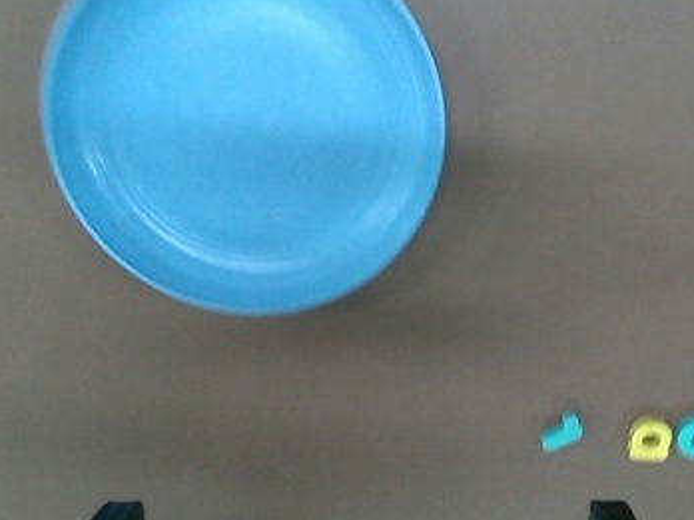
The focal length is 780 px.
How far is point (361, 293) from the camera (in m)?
0.437
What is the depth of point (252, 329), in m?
0.442
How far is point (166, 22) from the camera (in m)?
0.384
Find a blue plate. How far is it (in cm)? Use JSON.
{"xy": [240, 98], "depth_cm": 39.7}
